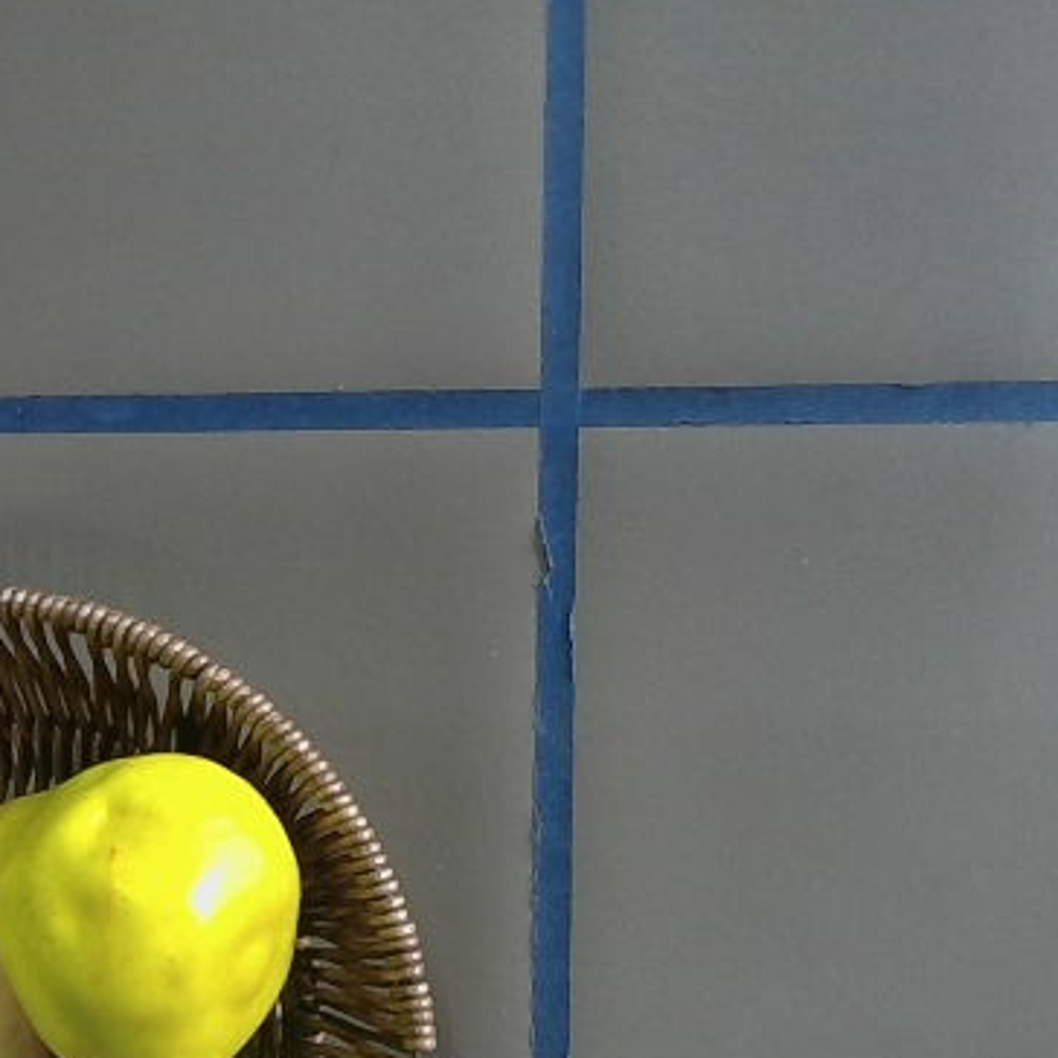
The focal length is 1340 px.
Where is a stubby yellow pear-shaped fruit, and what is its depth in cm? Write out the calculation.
Position in the image: (138, 887)
Edges: (13, 984), (289, 846)
Span in pixels = sqrt((289 - 13)^2 + (984 - 846)^2) = 309 px
True span: about 6.5 cm
Depth = focal length * true span / span in pixels = 1340 * 6.5 / 309 = 28.2 cm
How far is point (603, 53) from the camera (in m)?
0.348
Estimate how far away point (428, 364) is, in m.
0.355
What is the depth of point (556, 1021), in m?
0.354
